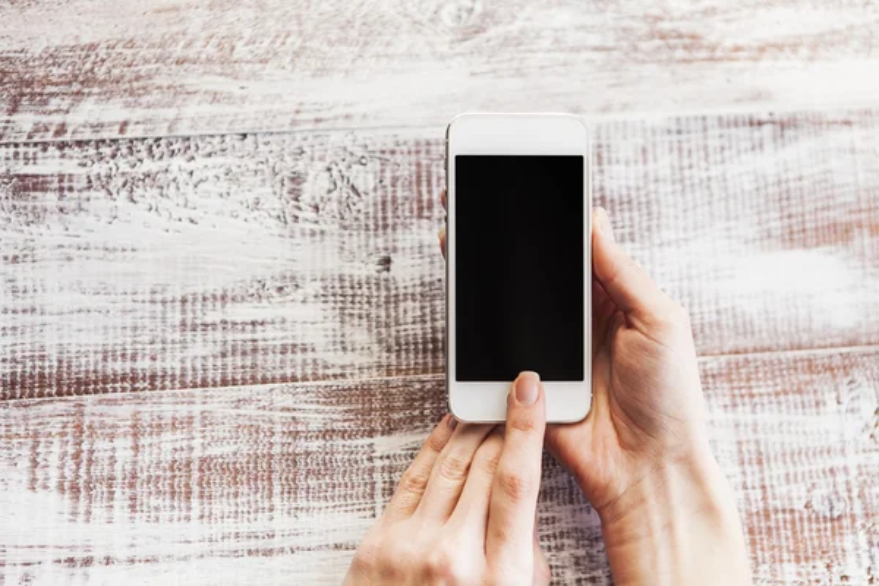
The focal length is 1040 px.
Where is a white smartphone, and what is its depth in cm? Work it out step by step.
Position in the image: (519, 261)
Endpoints: (504, 416), (519, 115)
Size in pixels = sqrt((519 - 504)**2 + (416 - 115)**2) = 301 px
Actual size ~ 12.3 cm
Distance from the camera = focal length * actual size / size in pixels = 1040 * 12.3 / 301 = 42.5 cm
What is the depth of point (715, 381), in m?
0.455
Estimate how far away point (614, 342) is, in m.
0.433
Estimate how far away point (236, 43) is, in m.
0.461
